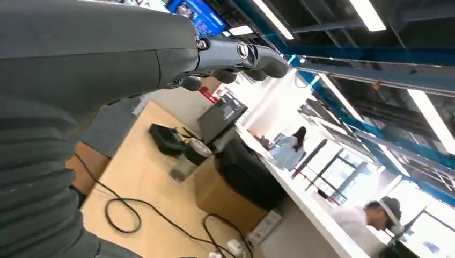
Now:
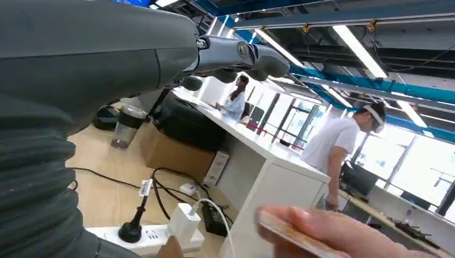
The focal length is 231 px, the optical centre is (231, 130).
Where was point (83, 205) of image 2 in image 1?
[140, 252]
